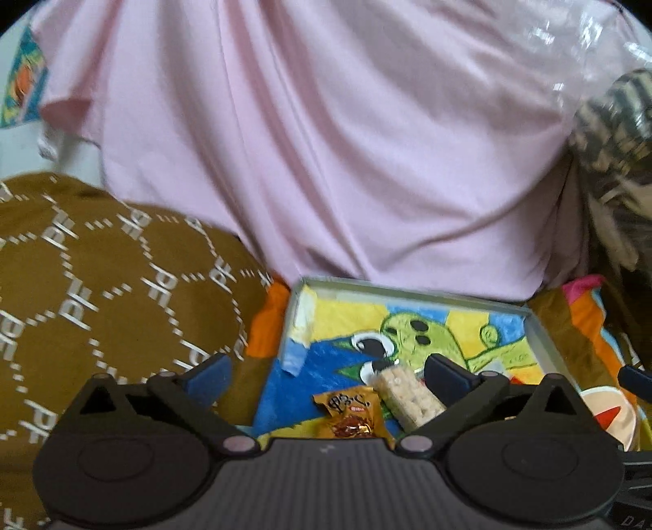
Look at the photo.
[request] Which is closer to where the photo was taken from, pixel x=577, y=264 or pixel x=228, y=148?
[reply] Of the two, pixel x=577, y=264 and pixel x=228, y=148, the one nearest the camera is pixel x=228, y=148.
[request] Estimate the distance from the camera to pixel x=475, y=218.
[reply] From the viewpoint of this photo, pixel x=475, y=218 is 38.6 centimeters away.
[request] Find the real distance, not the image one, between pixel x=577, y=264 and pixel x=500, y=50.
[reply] Taking depth into account, pixel x=577, y=264 and pixel x=500, y=50 are 40.5 centimeters apart.
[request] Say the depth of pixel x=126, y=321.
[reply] From the lens, pixel x=126, y=321 is about 19.9 centimeters away.
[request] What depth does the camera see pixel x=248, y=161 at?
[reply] The scene depth at pixel x=248, y=161 is 31.2 centimeters.
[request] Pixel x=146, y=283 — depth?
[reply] Relative to the camera, pixel x=146, y=283 sits at a depth of 21.9 centimeters.
